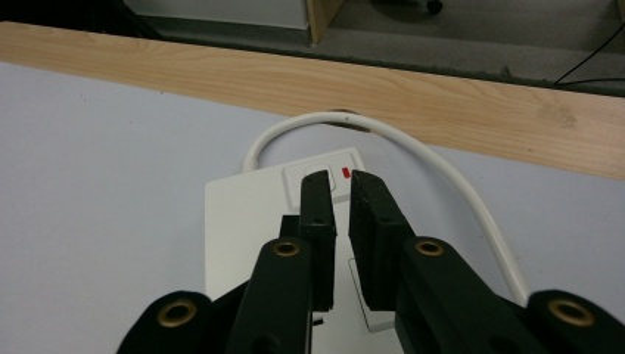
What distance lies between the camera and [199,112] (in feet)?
0.80

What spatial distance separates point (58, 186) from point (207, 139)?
10.5 centimetres

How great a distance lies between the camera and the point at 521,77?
1.16 m

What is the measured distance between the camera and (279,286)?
0.06 m

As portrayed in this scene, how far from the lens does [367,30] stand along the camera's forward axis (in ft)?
4.76

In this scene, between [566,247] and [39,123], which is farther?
[39,123]

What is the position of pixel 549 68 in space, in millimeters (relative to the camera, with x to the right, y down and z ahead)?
(877, -403, 1169)

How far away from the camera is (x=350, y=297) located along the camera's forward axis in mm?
125

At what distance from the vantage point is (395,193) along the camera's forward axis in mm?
181

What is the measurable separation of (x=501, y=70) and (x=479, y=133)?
1.19 meters

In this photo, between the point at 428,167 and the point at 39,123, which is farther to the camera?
the point at 39,123

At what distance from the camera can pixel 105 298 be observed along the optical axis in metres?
0.16

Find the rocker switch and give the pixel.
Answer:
[295,180]

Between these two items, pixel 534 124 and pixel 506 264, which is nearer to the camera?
pixel 506 264

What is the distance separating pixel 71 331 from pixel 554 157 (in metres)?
0.30

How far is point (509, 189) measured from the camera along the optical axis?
0.17 meters

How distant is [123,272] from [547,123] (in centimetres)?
29.0

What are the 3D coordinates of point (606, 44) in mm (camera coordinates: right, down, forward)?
(1119, -503, 1207)
